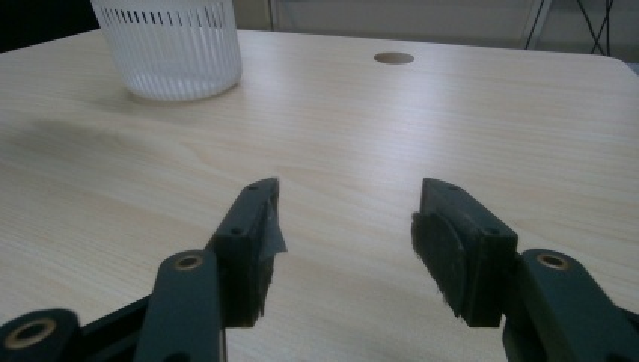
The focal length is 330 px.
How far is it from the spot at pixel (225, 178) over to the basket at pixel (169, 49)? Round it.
~17 cm
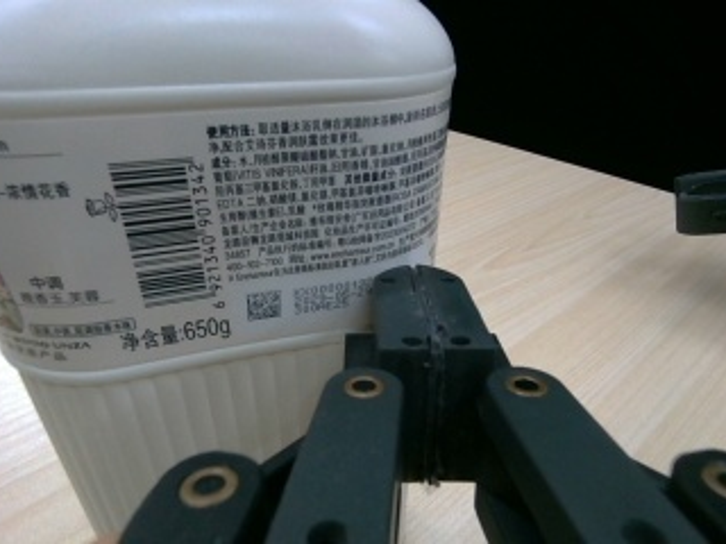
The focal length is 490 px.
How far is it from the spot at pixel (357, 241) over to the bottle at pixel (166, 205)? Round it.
~4 cm
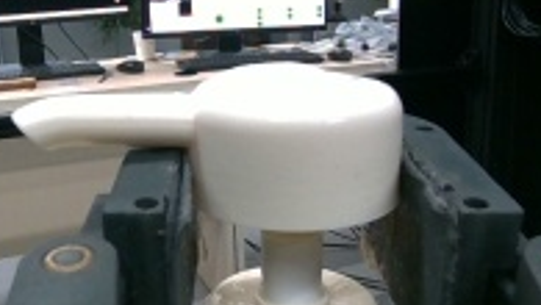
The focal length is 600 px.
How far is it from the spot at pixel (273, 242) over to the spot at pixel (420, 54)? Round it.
~133 cm
